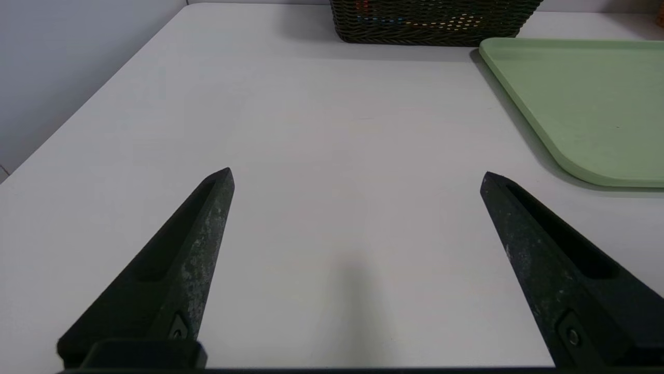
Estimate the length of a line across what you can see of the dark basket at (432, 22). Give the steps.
Real size ≈ 23.6 cm
Edges: (334, 23), (524, 23)
Size in the image = 524 - 334 = 190 px
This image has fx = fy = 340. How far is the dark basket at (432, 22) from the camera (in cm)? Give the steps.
Distance = focal length · real size / size in the image = 340 · 23.6 / 190 = 42.2 cm
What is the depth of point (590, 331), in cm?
6.9
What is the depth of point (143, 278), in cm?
7.4
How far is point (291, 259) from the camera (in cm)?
20.2
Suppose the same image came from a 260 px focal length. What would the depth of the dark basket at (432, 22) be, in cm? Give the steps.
Distance = focal length · real size / size in the image = 260 · 23.6 / 190 = 32.3 cm
